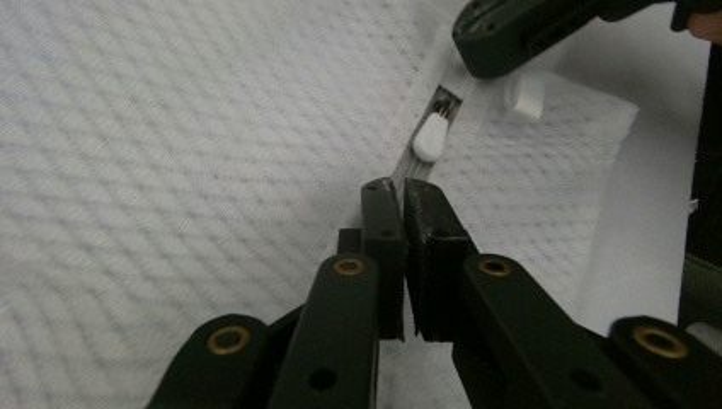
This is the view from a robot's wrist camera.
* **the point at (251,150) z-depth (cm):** 11
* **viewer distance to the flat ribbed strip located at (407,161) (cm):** 13
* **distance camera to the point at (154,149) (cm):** 10
